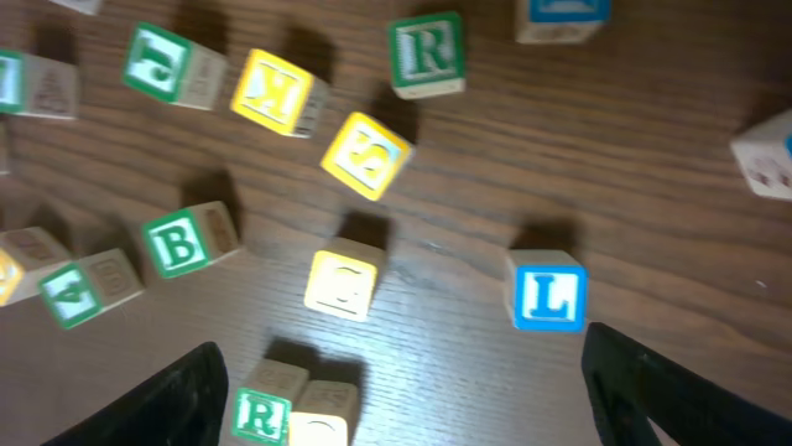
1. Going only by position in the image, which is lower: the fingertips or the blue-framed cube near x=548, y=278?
The fingertips
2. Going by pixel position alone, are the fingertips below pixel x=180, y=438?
No
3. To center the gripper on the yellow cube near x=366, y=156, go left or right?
Left
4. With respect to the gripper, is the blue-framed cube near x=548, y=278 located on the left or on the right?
Right
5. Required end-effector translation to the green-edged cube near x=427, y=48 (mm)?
14 millimetres right, 67 millimetres up, 112 millimetres forward
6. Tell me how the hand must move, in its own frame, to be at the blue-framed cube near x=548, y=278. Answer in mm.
69 millimetres right, 25 millimetres down, 79 millimetres forward
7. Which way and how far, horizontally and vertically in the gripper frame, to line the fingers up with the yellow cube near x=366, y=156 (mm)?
12 millimetres left, 23 millimetres up
